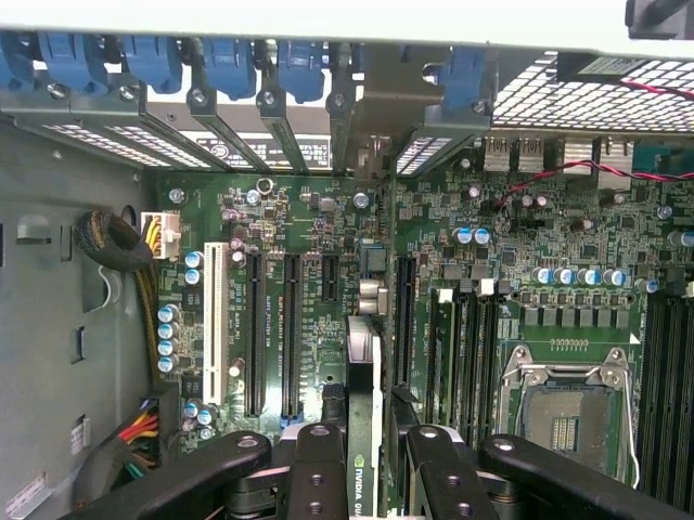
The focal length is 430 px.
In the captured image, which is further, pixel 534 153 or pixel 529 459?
pixel 534 153

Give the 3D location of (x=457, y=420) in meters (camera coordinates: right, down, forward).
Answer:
(0.063, 0.088, 0.241)

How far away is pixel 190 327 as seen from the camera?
23.3 centimetres

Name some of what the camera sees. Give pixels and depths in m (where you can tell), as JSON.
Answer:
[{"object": "gpu", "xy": [365, 421]}, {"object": "motherboard", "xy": [325, 228], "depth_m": 0.235}, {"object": "clips", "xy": [152, 60], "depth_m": 0.109}]

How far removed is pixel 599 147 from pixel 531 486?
178 millimetres

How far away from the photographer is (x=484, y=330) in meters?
0.238

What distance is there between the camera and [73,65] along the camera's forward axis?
4.32 inches

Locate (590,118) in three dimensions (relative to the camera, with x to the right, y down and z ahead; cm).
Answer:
(10.4, -6.2, 18.0)

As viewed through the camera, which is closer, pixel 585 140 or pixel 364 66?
pixel 364 66

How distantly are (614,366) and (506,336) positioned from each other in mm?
65

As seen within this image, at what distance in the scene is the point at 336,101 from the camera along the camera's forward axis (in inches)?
4.87

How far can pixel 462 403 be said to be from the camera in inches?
9.46

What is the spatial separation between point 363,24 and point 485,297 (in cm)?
17.6

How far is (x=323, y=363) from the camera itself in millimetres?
239

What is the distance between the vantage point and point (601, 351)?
24.1 cm

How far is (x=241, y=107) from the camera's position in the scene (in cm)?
12.6

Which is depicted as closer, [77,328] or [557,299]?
[77,328]

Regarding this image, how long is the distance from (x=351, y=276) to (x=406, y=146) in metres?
0.098
